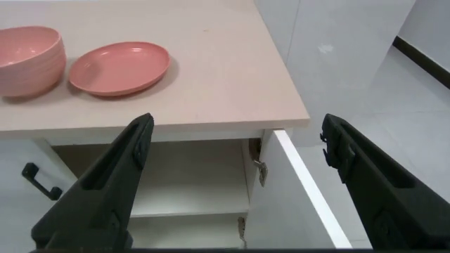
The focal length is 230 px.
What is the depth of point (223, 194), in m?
0.623
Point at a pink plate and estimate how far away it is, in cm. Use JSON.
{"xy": [119, 69], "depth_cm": 41.7}
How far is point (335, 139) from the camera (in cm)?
10.7
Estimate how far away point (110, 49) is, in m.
0.449
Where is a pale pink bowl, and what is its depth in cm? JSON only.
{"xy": [31, 46], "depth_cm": 39.3}
